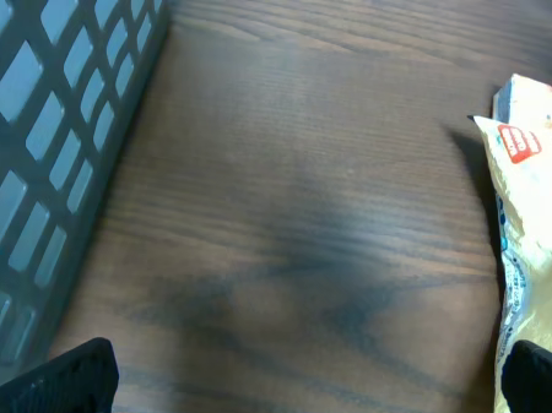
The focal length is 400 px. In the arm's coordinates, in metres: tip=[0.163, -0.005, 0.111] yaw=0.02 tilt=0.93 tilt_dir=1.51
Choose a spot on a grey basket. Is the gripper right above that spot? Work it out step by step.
Grey basket: pixel (32, 66)
Spot straight below the gripper: (279, 395)
Error right in the picture: about -0.100 m
Error up in the picture: about 0.103 m
Picture right, in the arm's axes = (cos(yaw), sin(yaw)) = (cos(0.02), sin(0.02)) = (1.000, 0.020)
Picture up, in the arm's axes = (-sin(yaw), cos(yaw)) = (-0.020, 1.000)
Move = error right * picture right + error up * picture up = -0.100 * (1.000, 0.020) + 0.103 * (-0.020, 1.000) = (-0.102, 0.101) m
Goal = tip + move = (0.163, -0.005) + (-0.102, 0.101) = (0.061, 0.096) m
Distance to move = sqrt((-0.102)^2 + 0.101^2) = 0.144 m
Lined up (within 0.02 m)? 0.144 >= 0.02, so no
